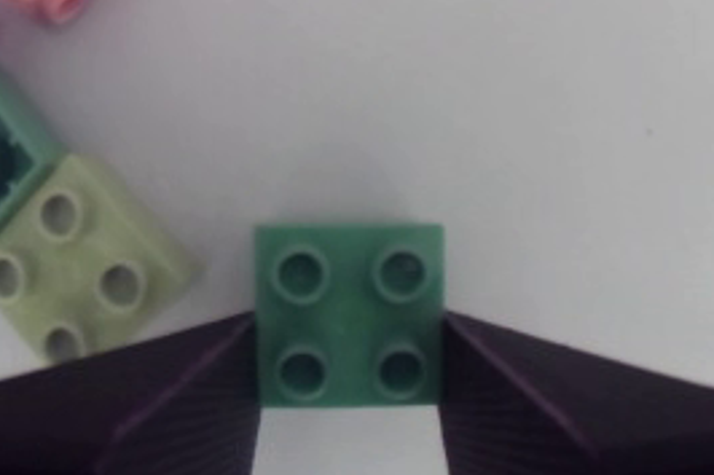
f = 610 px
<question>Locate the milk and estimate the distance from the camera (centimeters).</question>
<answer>I'd need a view that shows the milk, and this one doesn't.</answer>
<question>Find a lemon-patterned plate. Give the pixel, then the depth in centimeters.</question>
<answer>There isn't a lemon-patterned plate in this view.</answer>
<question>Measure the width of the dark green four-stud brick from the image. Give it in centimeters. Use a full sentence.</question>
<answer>The dark green four-stud brick is approximately 3.1 cm in width.</answer>
